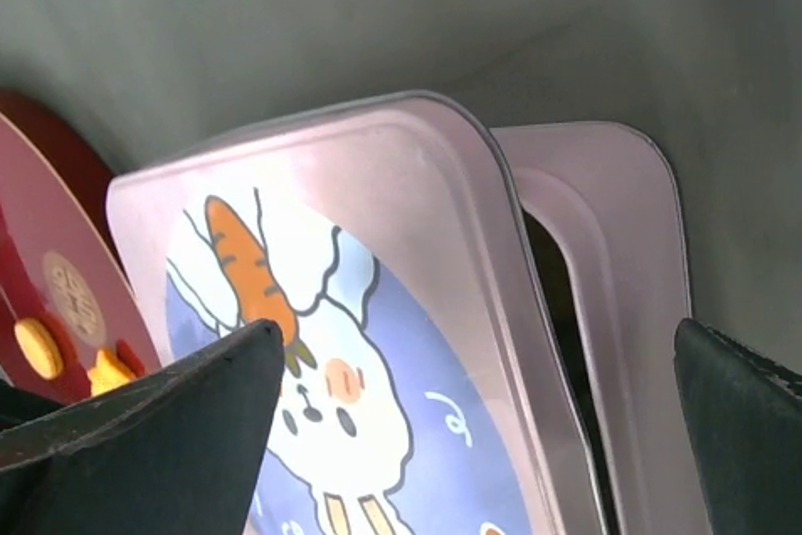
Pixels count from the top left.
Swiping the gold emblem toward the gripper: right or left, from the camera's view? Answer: Right.
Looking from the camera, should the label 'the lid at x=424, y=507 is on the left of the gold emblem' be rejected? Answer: Yes.
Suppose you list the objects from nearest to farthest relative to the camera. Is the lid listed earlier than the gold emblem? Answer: Yes.
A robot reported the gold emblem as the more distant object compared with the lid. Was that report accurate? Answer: Yes.
